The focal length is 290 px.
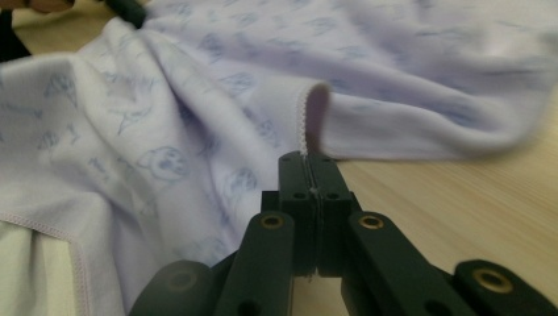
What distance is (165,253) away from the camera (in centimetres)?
13.9

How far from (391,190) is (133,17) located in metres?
0.319

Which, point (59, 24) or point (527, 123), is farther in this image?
point (59, 24)

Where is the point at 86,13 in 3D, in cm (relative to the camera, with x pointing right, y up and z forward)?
(-25.2, 19.1, 37.3)

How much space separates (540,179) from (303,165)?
0.155m

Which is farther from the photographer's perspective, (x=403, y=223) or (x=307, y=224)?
(x=403, y=223)

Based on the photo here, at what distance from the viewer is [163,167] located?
15.8 cm

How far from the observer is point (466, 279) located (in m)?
0.055

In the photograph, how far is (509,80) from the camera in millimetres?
194

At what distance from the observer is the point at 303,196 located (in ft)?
0.270

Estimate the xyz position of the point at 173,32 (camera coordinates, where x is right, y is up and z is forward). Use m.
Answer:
(-0.110, 0.133, 0.299)

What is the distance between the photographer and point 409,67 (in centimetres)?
22.1

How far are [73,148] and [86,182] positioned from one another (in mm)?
28

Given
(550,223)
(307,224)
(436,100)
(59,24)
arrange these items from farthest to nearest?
(59,24) > (436,100) > (550,223) > (307,224)

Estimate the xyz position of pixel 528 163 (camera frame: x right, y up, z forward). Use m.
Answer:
(0.150, -0.003, 0.170)

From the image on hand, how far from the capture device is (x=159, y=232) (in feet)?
0.466

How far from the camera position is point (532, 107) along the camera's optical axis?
18.6 centimetres

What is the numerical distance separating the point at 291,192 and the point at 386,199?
0.112 meters

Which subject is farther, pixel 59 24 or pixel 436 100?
pixel 59 24

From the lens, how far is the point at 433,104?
0.197m

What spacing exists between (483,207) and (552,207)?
33 mm

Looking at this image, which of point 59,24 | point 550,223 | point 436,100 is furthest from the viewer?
point 59,24

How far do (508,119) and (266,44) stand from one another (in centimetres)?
19.0
